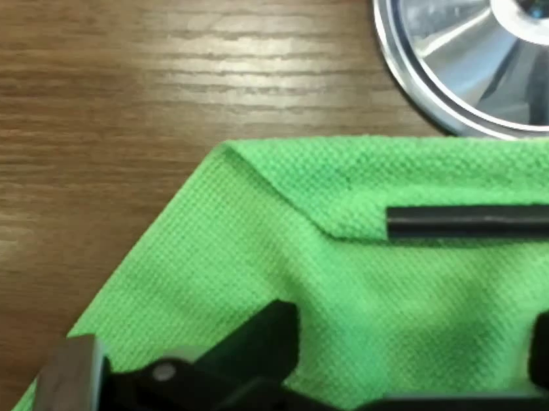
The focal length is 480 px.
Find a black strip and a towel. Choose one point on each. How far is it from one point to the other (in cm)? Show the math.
Black strip: at (487, 222), depth ≈ 14.3 cm
Towel: at (346, 287), depth ≈ 15.4 cm
Difference across the image ≈ 4.6 cm
Depth difference = 15.4 − 14.3 = 1.1 cm
Straight-line distance = √(difference across the image² + depth difference²) = √(4.6² + 1.1²) = 4.7 cm
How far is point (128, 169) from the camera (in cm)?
17.2
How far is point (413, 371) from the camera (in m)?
0.155
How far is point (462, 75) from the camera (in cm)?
15.2
